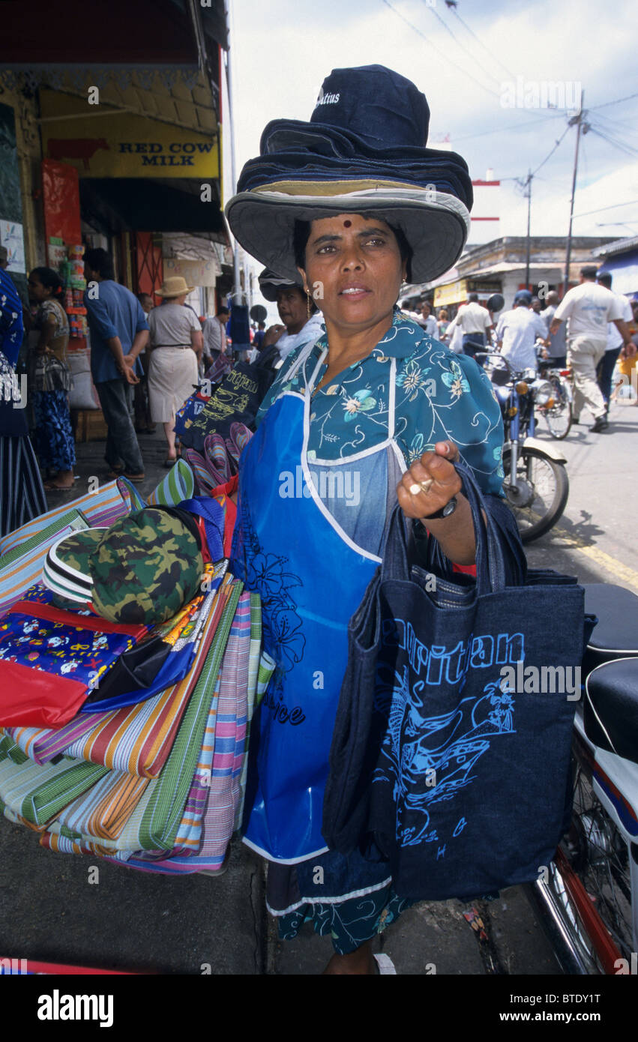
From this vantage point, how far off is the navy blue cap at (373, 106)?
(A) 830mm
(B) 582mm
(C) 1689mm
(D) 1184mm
D
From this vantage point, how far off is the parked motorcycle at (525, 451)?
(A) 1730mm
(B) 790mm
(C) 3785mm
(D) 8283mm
C
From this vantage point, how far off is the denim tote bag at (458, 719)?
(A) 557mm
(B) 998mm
B
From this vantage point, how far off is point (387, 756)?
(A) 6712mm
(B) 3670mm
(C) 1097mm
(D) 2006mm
C
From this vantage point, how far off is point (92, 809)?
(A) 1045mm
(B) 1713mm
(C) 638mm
A
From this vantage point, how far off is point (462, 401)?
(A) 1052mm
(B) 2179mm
A
